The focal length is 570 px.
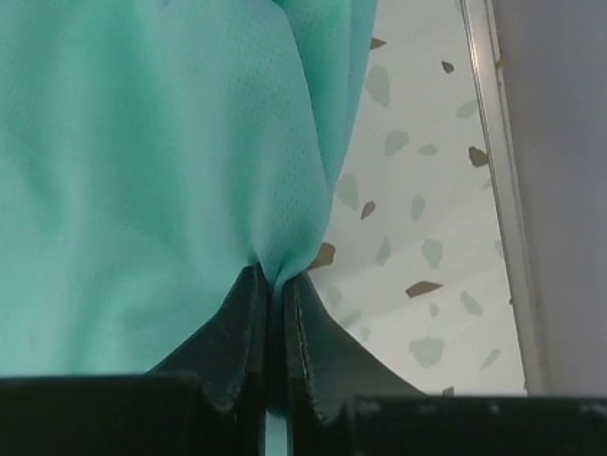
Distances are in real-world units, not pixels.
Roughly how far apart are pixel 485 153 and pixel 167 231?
0.461 feet

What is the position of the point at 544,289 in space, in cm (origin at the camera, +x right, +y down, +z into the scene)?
(13.3, 3.4, 31.9)

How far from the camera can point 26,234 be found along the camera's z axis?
196 mm

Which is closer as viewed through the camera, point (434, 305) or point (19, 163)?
point (19, 163)

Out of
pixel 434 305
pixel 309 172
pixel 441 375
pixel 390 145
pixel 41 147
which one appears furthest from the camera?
pixel 441 375

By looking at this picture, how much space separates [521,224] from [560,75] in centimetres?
7.9

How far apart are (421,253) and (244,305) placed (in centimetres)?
16.5

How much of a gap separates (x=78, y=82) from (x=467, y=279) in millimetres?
194

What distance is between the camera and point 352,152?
23.1 centimetres

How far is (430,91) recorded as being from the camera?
0.23m

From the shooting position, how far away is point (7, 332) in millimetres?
213

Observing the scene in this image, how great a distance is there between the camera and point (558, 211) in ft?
0.90

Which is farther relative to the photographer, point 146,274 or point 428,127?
point 428,127

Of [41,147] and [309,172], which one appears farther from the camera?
[41,147]

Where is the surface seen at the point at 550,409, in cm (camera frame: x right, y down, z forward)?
(1.4, 1.0, 3.3)

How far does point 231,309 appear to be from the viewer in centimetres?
11.0

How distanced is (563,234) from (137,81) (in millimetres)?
213

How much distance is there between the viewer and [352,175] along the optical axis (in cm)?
23.6

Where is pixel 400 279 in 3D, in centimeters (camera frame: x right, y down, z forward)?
(4.4, 2.4, 26.6)

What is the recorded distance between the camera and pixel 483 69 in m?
0.23

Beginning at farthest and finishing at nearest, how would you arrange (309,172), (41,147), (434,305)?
(434,305) → (41,147) → (309,172)

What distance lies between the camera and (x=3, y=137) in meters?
0.18

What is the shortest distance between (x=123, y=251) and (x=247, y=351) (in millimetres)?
126
